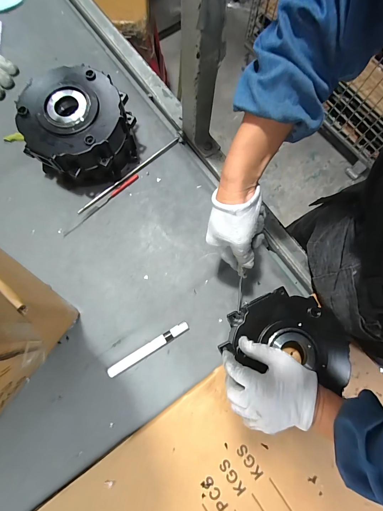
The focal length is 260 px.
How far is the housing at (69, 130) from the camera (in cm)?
45.5
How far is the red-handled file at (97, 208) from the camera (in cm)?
48.2
